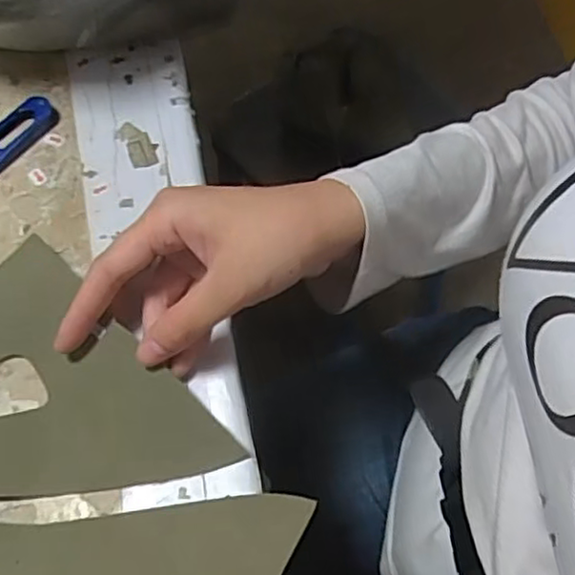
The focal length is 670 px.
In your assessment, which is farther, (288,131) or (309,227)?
(288,131)

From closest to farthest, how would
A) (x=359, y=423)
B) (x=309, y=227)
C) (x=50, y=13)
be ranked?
(x=309, y=227) < (x=50, y=13) < (x=359, y=423)

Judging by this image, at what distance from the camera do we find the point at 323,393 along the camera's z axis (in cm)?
51.9

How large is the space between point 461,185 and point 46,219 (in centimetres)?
21.7

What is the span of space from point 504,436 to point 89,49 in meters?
0.311

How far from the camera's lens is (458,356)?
1.417 feet

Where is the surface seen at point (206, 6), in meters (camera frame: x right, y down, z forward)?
(-0.047, -0.163, 0.393)

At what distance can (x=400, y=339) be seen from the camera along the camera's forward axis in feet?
1.775

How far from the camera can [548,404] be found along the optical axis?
223 millimetres

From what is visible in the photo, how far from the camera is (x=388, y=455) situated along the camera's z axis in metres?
0.477

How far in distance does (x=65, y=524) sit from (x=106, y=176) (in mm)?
182

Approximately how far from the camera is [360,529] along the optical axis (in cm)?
47.0

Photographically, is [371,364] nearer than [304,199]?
No

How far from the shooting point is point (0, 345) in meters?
0.321

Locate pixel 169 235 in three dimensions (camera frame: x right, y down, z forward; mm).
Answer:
(-52, -23, 293)

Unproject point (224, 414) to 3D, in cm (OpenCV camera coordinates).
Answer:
(-3.0, 6.0, 31.4)

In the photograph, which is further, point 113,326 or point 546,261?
point 113,326

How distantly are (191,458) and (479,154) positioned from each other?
0.681ft

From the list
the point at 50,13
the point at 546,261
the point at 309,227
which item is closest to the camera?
the point at 546,261

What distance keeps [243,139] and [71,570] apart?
545mm

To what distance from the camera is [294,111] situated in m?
0.742

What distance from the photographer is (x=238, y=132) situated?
0.741 metres

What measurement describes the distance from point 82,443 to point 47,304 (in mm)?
69
